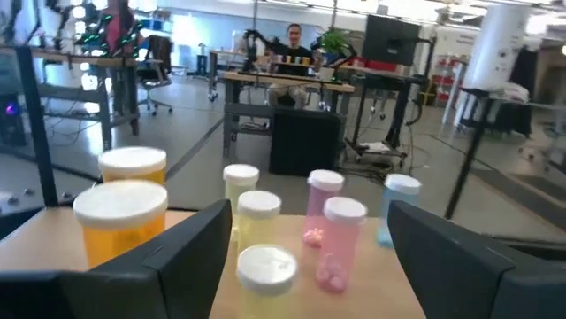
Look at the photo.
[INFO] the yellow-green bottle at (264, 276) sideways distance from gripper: left by 1.9 cm
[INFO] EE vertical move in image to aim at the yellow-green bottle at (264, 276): down
